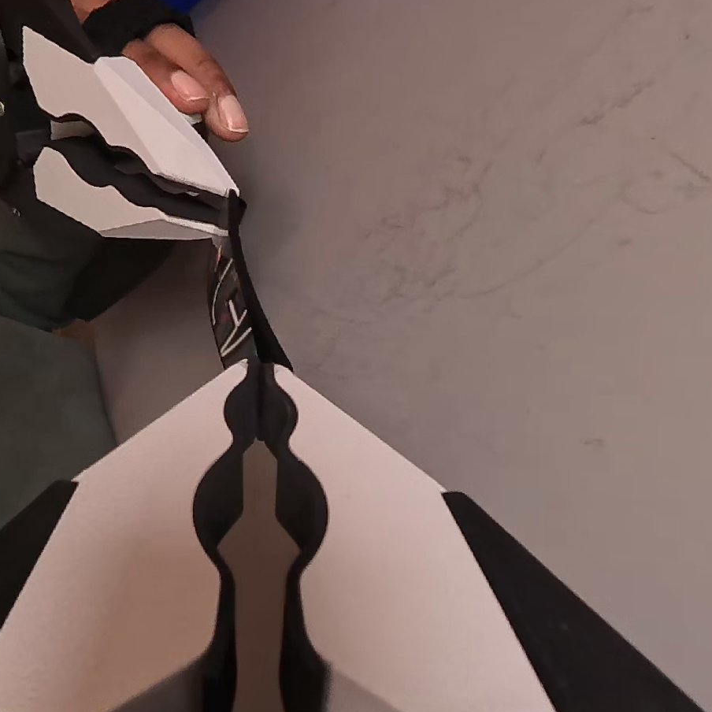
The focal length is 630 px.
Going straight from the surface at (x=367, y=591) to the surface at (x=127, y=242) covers 38.4 cm.
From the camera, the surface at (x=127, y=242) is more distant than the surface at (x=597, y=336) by 23.8 cm.
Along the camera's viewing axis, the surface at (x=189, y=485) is 9.1 cm out.
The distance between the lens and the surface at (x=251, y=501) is 25.0 cm.
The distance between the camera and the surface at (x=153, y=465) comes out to 9.5 cm.
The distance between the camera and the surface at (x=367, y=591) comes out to 7.7 cm.
